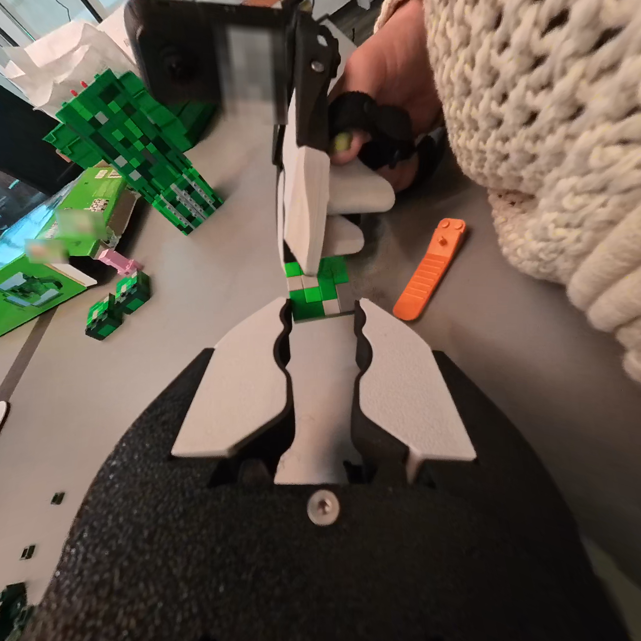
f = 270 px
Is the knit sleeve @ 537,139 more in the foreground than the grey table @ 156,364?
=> Yes
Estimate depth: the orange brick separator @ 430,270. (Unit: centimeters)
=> 16.5
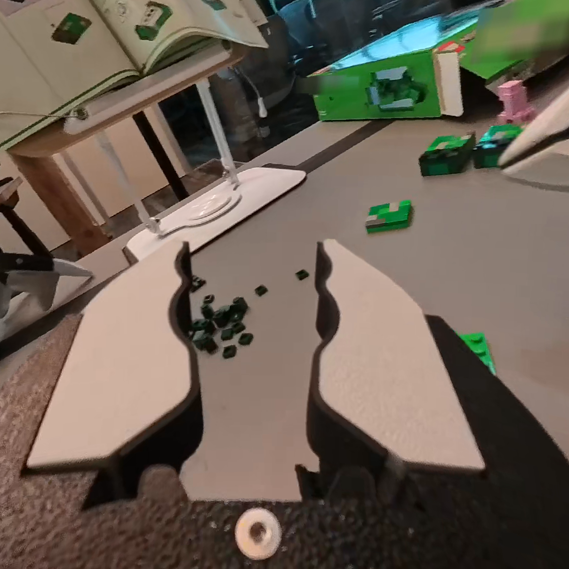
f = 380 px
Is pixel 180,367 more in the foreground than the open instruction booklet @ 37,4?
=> Yes
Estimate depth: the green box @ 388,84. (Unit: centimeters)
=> 48.7
